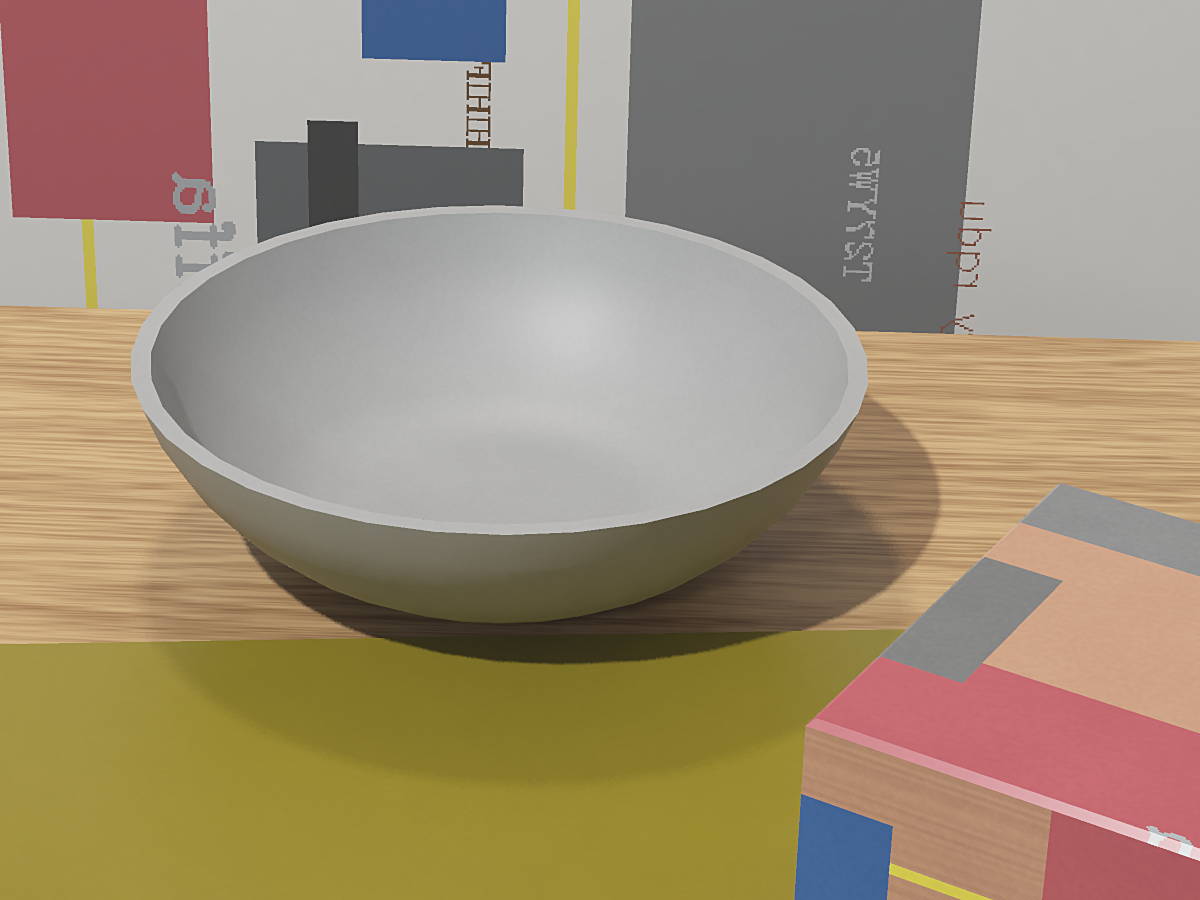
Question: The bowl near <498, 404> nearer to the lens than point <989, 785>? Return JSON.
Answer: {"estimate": false}

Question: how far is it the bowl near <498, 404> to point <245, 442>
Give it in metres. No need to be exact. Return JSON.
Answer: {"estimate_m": 0.05}

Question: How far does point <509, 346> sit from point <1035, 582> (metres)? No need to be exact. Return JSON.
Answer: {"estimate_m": 0.20}

